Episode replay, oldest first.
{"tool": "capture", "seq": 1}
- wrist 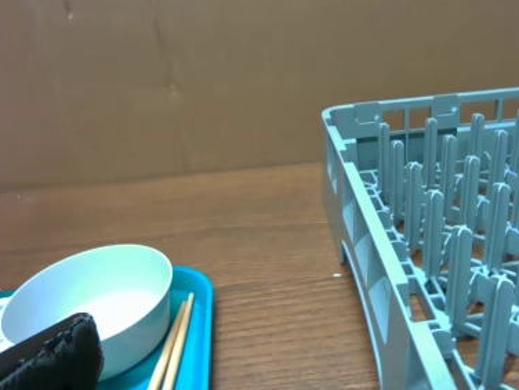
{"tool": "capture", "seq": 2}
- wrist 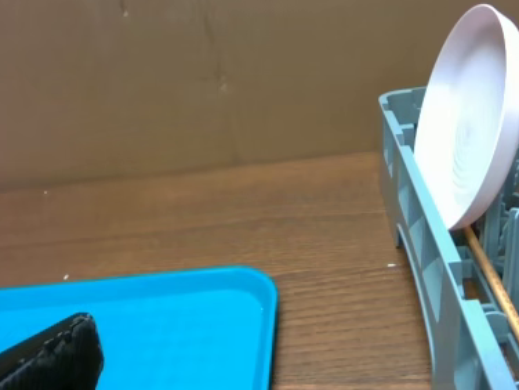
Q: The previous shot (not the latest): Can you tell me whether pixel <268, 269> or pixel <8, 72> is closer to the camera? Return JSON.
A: {"value": "pixel <268, 269>"}
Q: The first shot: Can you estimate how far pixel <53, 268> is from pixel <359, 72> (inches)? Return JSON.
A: {"value_in": 16.1}
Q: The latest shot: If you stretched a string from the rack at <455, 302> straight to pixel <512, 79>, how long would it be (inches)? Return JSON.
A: {"value_in": 5.9}
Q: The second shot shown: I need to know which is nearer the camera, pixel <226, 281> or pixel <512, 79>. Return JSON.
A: {"value": "pixel <512, 79>"}
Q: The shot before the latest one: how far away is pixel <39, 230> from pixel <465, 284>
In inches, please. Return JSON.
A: {"value_in": 19.0}
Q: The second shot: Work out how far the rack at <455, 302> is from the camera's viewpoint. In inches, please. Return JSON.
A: {"value_in": 8.4}
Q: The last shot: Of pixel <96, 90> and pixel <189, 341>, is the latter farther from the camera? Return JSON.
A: {"value": false}
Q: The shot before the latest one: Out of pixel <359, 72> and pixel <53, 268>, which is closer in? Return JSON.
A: {"value": "pixel <53, 268>"}
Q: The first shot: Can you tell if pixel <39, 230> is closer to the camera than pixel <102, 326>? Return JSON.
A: {"value": false}
